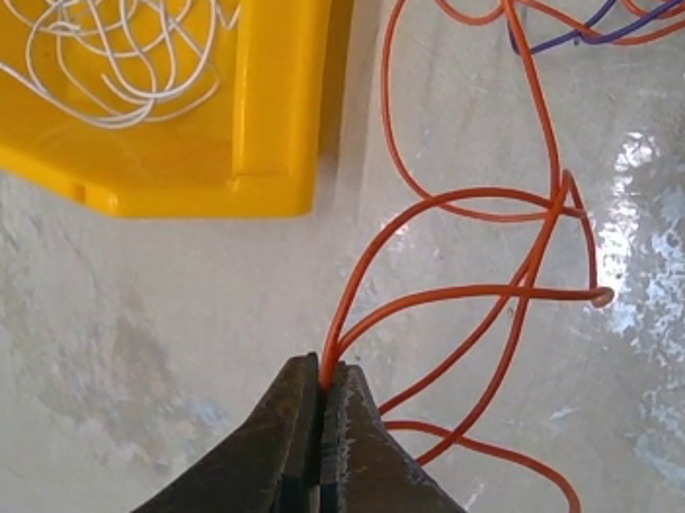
How far from the camera would you say point 621,80 is in meters? Reply in plain English. The depth of point 621,80 is 0.223 metres.
I'd like the distance from the camera to point 178,385. Use meters. Reply in plain English. Measured from the camera, point 178,385 is 0.370 metres away.
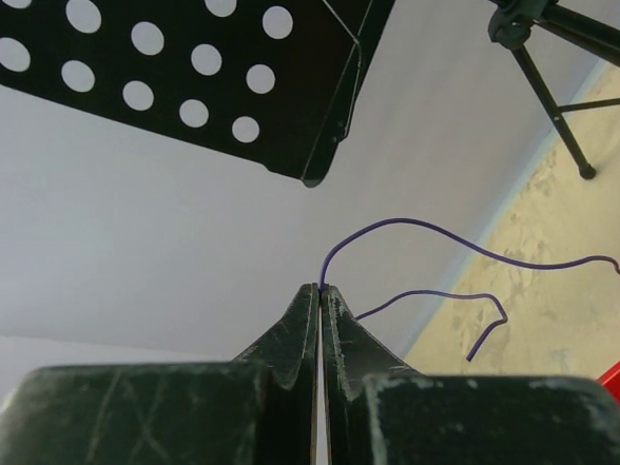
How far from the camera would you say point 424,91 is in meters? Reply in plain English. The depth of point 424,91 is 0.627 metres.
I'd like the distance from the camera to point 482,283. Use meters. Reply in plain English. Measured from the camera, point 482,283 is 0.741 metres away.
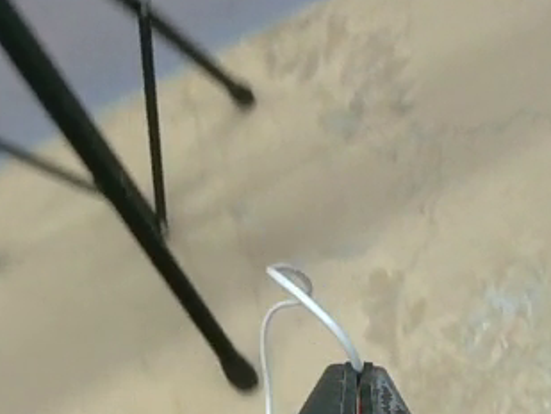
How far from the camera would you say point 246,129 is in meters? Reply in plain English. The depth of point 246,129 is 0.600 metres.
I'd like the distance from the camera to point 393,74. Use meters. Reply in plain English. Measured from the camera, point 393,74 is 0.597 metres away.
